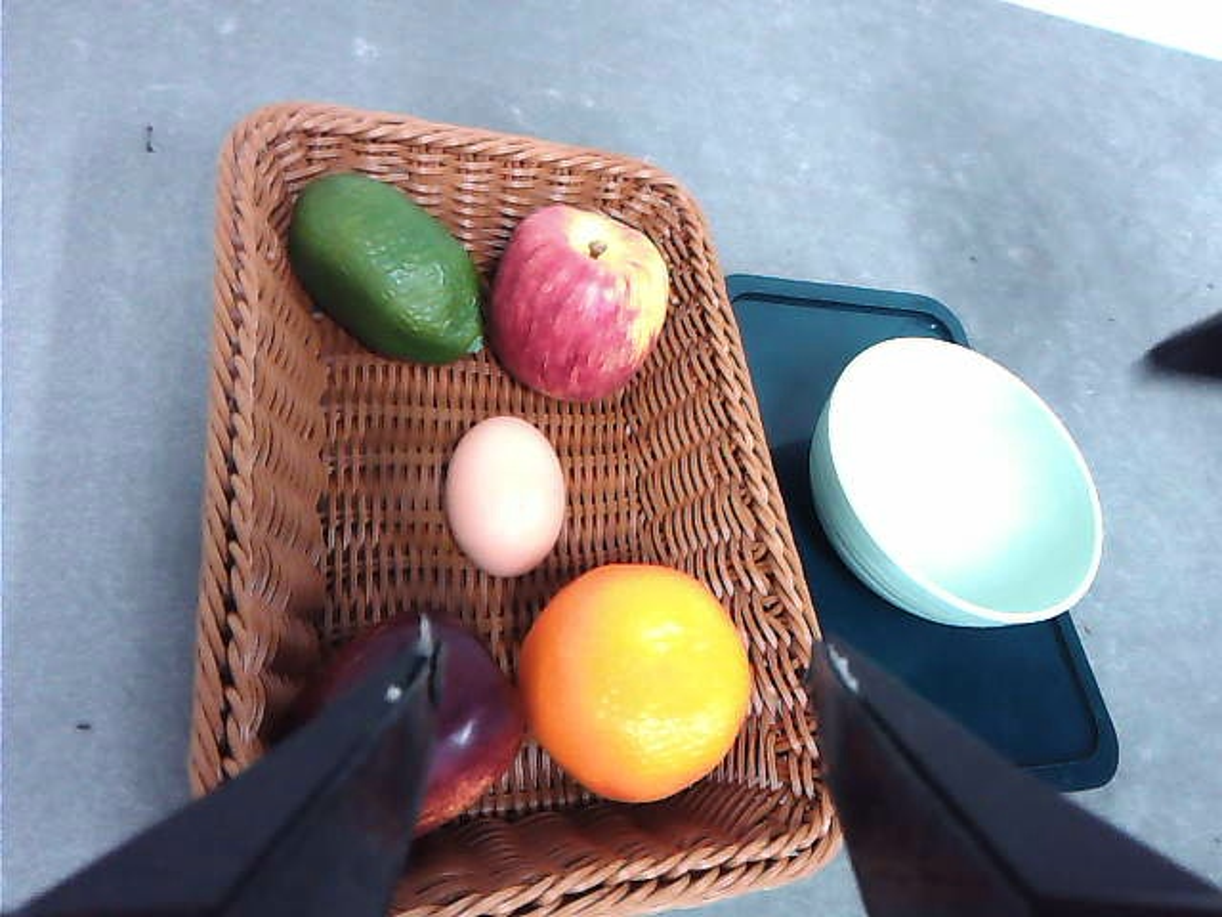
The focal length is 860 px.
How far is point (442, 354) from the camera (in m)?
0.342
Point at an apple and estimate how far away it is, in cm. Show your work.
Location: (579, 291)
Edge pixels: (548, 392), (607, 217)
Apparent span = sqrt((607 - 548)^2 + (392 - 217)^2) = 185 px
Physical span: about 7.5 cm
Depth = focal length * physical span / apparent span = 860 * 7.5 / 185 = 34.9 cm
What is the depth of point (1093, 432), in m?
0.520
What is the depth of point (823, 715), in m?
0.118
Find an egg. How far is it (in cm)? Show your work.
Location: (503, 478)
Edge pixels: (505, 417), (505, 575)
Apparent span = 575 - 417 = 158 px
Physical span: about 6.0 cm
Depth = focal length * physical span / apparent span = 860 * 6.0 / 158 = 32.7 cm
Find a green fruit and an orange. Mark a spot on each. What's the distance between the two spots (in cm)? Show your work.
Green fruit: pixel (379, 266), depth: about 32.1 cm
Orange: pixel (634, 673), depth: about 27.0 cm
Offset across the image: about 16.7 cm
Depth offset = 32.1 - 27.0 = 5.1 cm
Total distance = sqrt(offset across the image^2 + depth offset^2) = sqrt(16.7^2 + 5.1^2) = 17.5 cm
